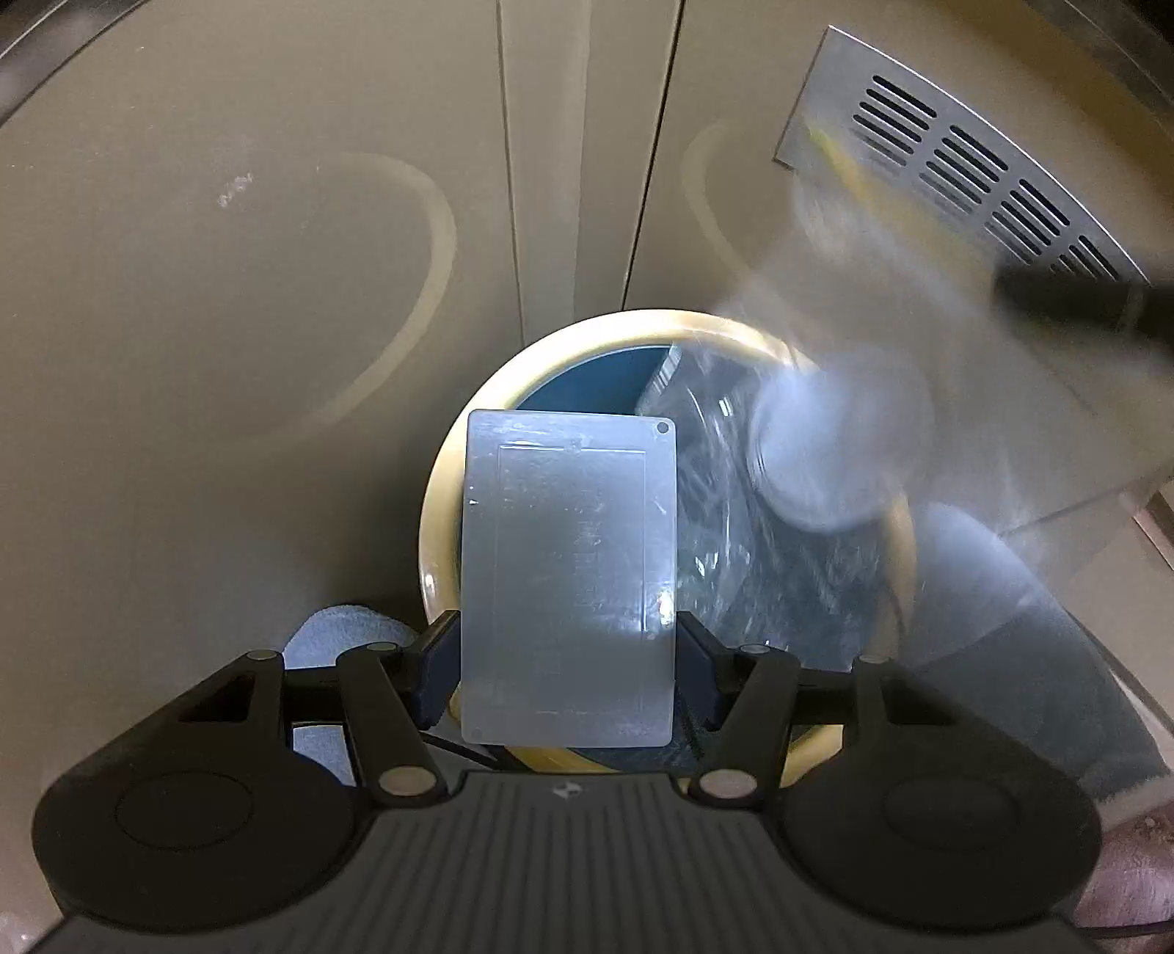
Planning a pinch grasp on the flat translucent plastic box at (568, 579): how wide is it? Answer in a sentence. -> To grasp the flat translucent plastic box at (568, 579), the gripper must open about 56 millimeters.
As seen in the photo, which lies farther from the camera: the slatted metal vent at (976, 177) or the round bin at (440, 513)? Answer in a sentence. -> Of the slatted metal vent at (976, 177) and the round bin at (440, 513), the more distant from the viewpoint is the round bin.
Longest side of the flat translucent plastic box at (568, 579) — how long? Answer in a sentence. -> In real life, the flat translucent plastic box at (568, 579) is about 89 millimeters long.
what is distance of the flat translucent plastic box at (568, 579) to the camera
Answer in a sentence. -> In camera coordinates, the flat translucent plastic box at (568, 579) has a depth of 141 millimeters.
